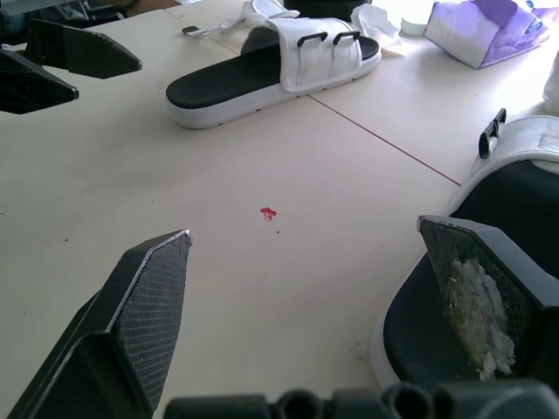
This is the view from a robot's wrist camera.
### From the camera's point of view, which is nearer: point x=219, y=204 or point x=240, y=90?
Point x=219, y=204.

### From the camera's point of view, which is nearer: point x=161, y=341 or point x=446, y=114?
Point x=161, y=341.

### From the camera's point of view, which is nearer: point x=372, y=61 or point x=212, y=120?
Point x=212, y=120.

### Camera-to-point x=157, y=242 range in meters?
0.088m.

### Tell me the distance between point x=161, y=341 and point x=219, y=204. I need it in meters.
0.186m.

